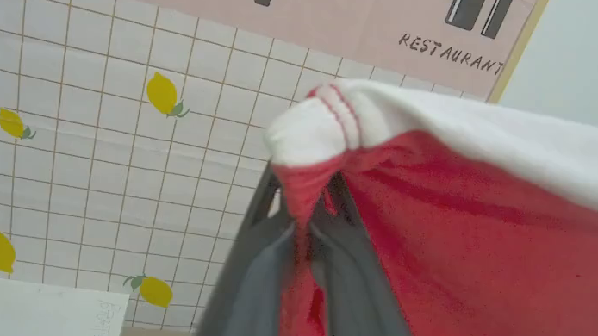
[request] Pixel (x=60, y=1) — depth? Report lengths in centimeters. Leave out the unit.
[reply] 46.6
[request] For this image, is pixel (x=447, y=74) less than 140 cm away from the camera? Answer yes or no.
[reply] yes
[request] Along the viewing direction, how far away is pixel (x=585, y=66)? Report lengths in centimeters. Leave out the unit.
[reply] 67.8
[request] Camera distance of pixel (x=221, y=16)? Report lengths in centimeters. Leave out the unit.
[reply] 51.2
[request] From the camera, how far is pixel (x=430, y=36)? Report lengths in centimeters. Leave out the unit.
[reply] 58.2
[request] i need the depth for pixel (x=7, y=102)
Report lengths in centimeters. Leave out the unit.
[reply] 51.1
[request] how about pixel (x=8, y=24), is it farther than 31 cm from the camera
Answer yes or no.
[reply] yes
[request] Could you work out the distance between pixel (x=7, y=102) and pixel (x=221, y=16)? Report lengths in centimeters. Leave out the unit.
[reply] 29.2
